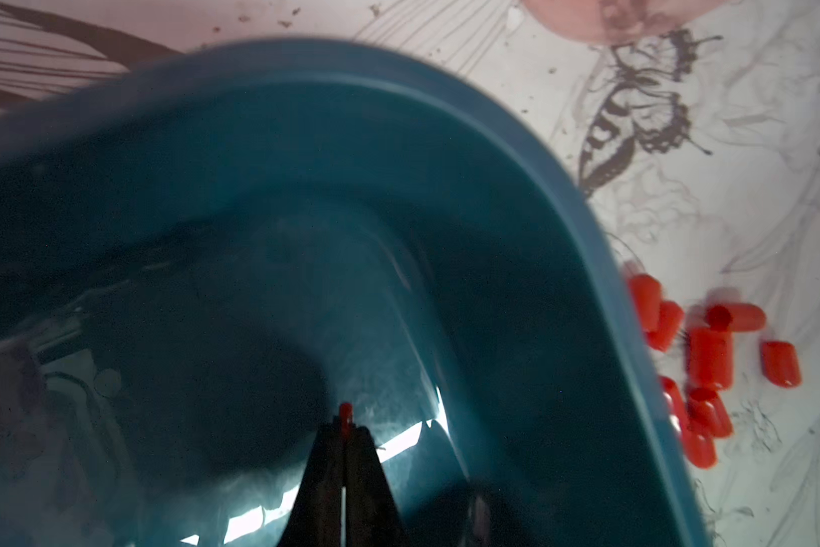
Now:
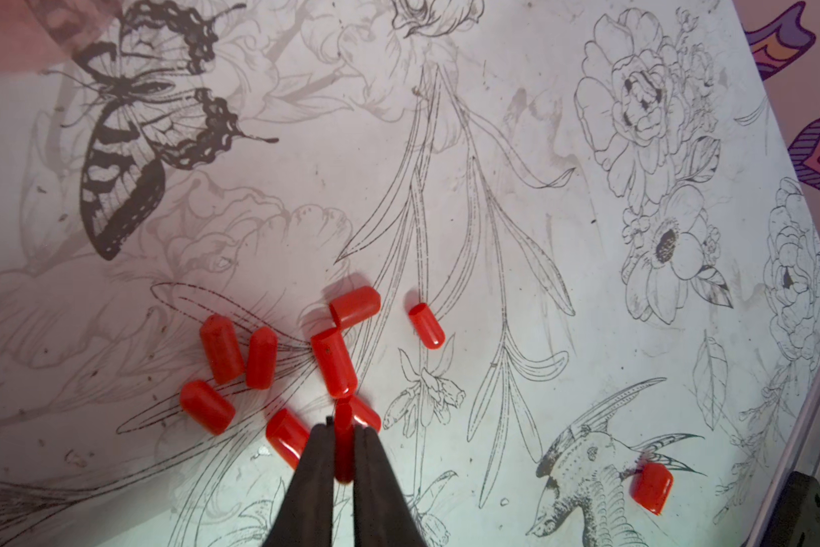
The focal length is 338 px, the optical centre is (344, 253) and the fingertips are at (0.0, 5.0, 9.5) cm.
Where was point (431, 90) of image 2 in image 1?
out of view
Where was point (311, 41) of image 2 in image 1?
[757, 82]
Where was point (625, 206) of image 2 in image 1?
out of view
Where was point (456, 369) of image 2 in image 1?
[780, 417]
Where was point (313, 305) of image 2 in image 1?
[696, 301]
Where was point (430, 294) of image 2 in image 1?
[781, 337]
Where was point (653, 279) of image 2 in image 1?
out of view
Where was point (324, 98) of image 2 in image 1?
[752, 131]
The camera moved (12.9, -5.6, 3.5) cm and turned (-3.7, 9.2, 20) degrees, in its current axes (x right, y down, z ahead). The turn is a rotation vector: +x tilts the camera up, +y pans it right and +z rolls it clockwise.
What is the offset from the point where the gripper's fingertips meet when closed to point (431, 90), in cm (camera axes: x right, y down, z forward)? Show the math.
In image 1: out of view, so can't triangulate
Depth ≈ 14.5 cm
Right of the camera ≈ 3.7 cm
Down from the camera ≈ -6.5 cm
From the fingertips = (right, down, depth) - fingertips = (3.7, -6.5, 14.5) - (0.0, 5.0, 9.5) = (3.7, -11.5, 5.0) cm
Between the fingers? no
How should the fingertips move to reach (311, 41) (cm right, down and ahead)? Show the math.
In image 1: (757, 82)
Lens distortion: small
Corrected for the turn = (757, 82) rotated by (3.7, -9.2, -20) degrees = (585, -29)
Shift in x = 585 - 311 = 274 px
Pixels from centre = 585 - 344 = 241 px
Depth = (focal length * move right - pixels from centre * move ahead) / shift = (338 * 12.9 - 241 * 3.5) / 274 = (4360.2 - 843.5) / 274 = 3516.7 / 274 = 12.8 cm
Right of the camera ≈ -1.3 cm
Down from the camera ≈ -7.5 cm
From the fingertips = (right, down, depth) - fingertips = (-1.3, -7.5, 12.8) - (0.0, 5.0, 9.5) = (-1.3, -12.5, 3.3) cm
Between the fingers? no
